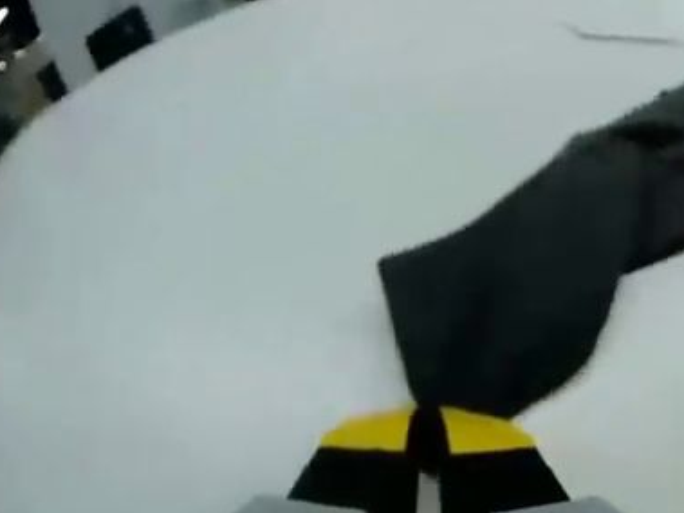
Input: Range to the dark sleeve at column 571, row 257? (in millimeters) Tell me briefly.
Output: 136 mm from the camera.
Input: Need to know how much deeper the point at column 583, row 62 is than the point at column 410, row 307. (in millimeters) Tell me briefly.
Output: 121 mm farther.
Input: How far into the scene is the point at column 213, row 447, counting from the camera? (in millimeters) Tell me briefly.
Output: Around 149 mm.
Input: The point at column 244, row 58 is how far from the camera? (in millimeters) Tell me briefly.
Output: Around 471 mm.
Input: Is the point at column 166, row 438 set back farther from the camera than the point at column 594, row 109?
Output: No
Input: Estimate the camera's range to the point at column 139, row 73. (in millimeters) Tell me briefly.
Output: That's 689 mm.
